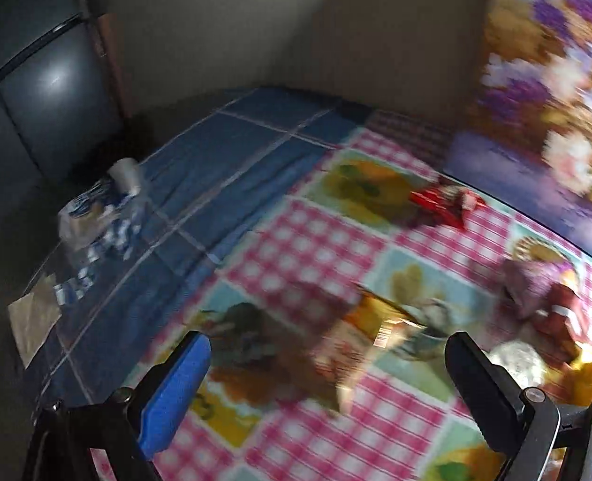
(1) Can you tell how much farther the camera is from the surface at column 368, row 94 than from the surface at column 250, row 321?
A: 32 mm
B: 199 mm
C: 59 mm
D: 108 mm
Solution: B
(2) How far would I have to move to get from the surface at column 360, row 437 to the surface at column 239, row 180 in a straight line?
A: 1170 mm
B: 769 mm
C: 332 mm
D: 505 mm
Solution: C
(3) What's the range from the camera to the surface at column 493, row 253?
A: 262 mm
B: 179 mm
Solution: A
